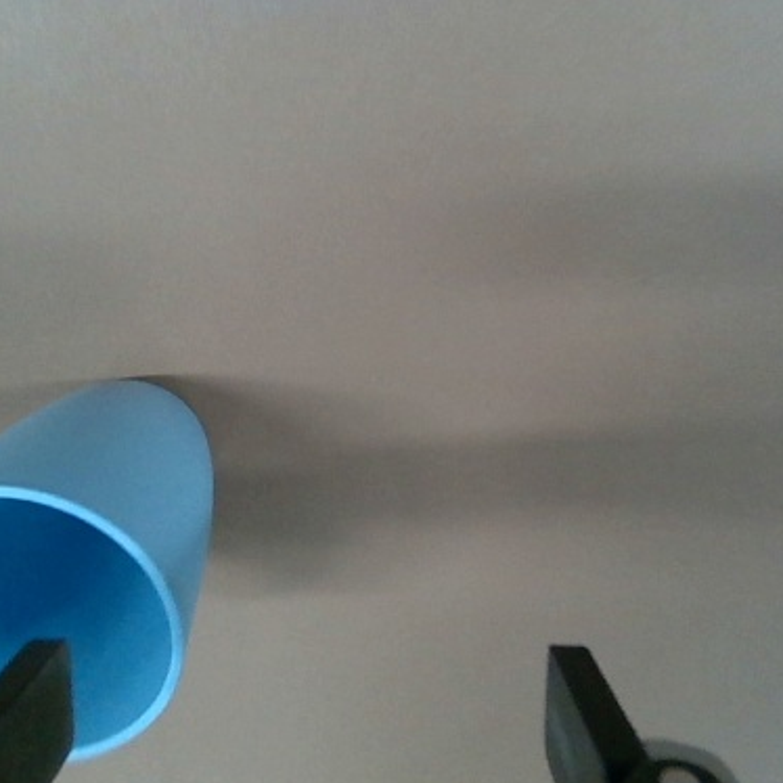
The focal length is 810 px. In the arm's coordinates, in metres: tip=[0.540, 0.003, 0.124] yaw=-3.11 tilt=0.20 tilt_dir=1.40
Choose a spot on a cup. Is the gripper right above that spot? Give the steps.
Cup: at (68, 532)
Spot straight below the gripper: (350, 427)
Gap right in the picture: about -0.093 m
Gap up in the picture: about -0.027 m
Picture right, in the arm's axes = (cos(yaw), sin(yaw)) = (cos(-3.11), sin(-3.11)) = (-1.000, -0.032)
Picture up, in the arm's axes = (-sin(yaw), cos(yaw)) = (0.032, -1.000)
Move = gap right * picture right + gap up * picture up = -0.093 * (-1.000, -0.032) + (-0.027) * (0.032, -1.000) = (0.092, 0.030) m
New position = tip + move = (0.540, 0.003) + (0.092, 0.030) = (0.632, 0.033) m
Distance to move = sqrt(0.092^2 + 0.030^2) = 0.097 m
Lined up (within 0.02 m)? 0.097 >= 0.02, so no
